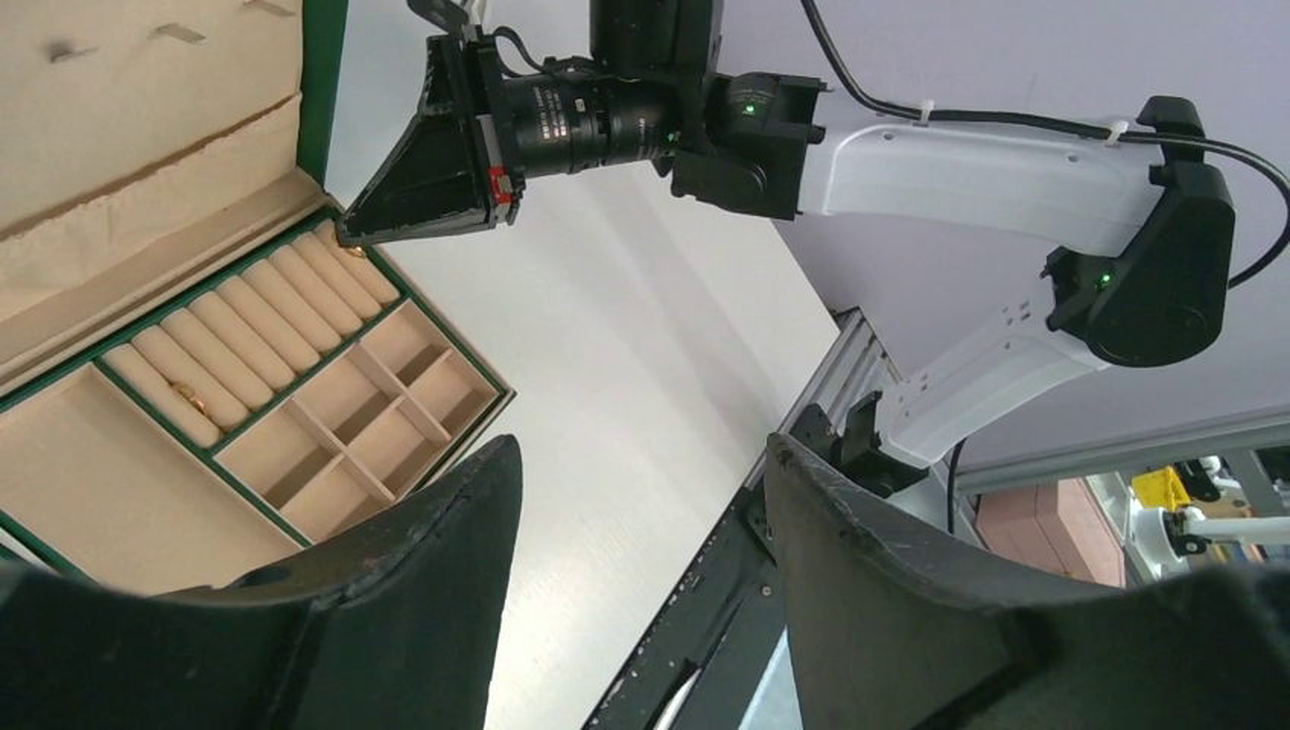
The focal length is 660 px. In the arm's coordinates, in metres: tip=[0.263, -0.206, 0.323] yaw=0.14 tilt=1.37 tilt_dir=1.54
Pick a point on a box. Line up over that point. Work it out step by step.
Box: at (248, 388)
Where the gripper would land: (298, 576)
Offset right in the picture ≈ -0.053 m
Offset up in the picture ≈ 0.085 m
Picture right, in the arm's axes = (cos(yaw), sin(yaw)) = (cos(0.14), sin(0.14)) = (0.990, 0.140)
Picture up, in the arm's axes = (-sin(yaw), cos(yaw)) = (-0.140, 0.990)
Move = offset right · picture right + offset up · picture up = -0.053 · (0.990, 0.140) + 0.085 · (-0.140, 0.990) = (-0.064, 0.077) m
Goal = tip + move = (0.263, -0.206) + (-0.064, 0.077) = (0.199, -0.129) m
Distance to move = √((-0.064)² + 0.077²) = 0.100 m
Already lined up (within 0.02 m)? 0.100 ≥ 0.02, so no
